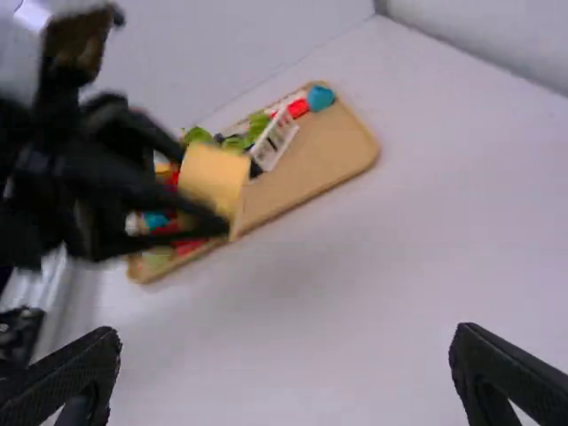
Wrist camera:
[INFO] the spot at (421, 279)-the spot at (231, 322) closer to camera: spot at (421, 279)
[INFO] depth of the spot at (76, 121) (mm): 176
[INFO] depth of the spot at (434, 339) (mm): 270
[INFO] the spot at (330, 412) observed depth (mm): 269
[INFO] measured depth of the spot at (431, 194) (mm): 358
